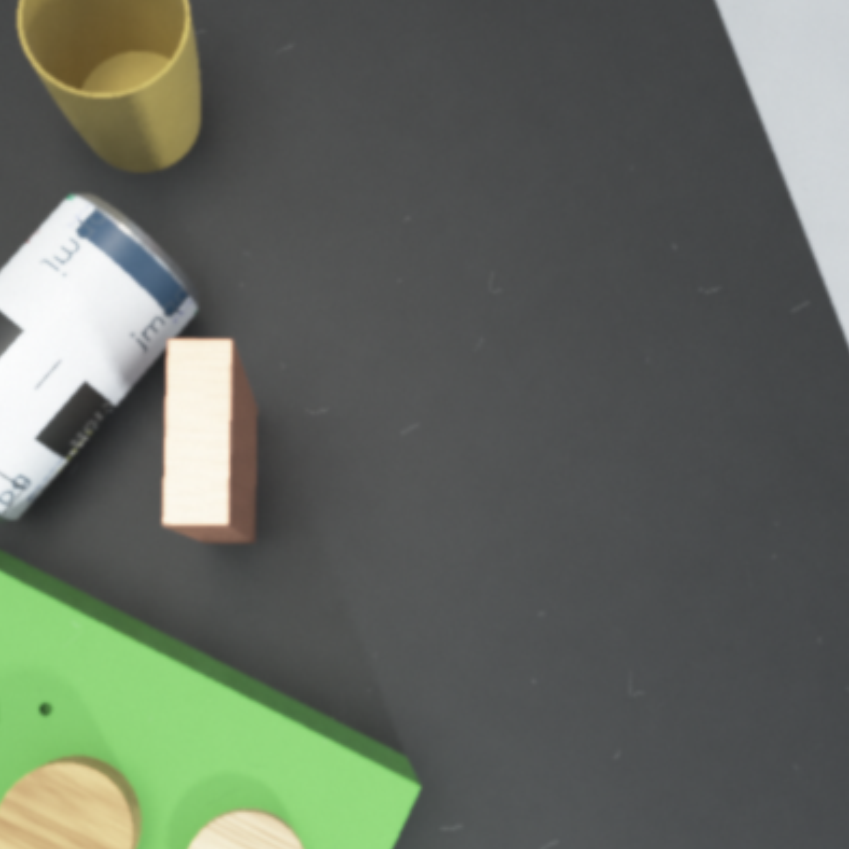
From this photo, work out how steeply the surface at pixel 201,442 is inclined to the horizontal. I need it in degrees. 0 degrees.
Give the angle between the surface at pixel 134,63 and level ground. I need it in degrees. 2 degrees.
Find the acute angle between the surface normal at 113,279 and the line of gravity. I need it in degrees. 22 degrees.
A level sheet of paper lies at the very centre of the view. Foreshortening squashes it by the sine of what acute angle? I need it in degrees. 78 degrees.
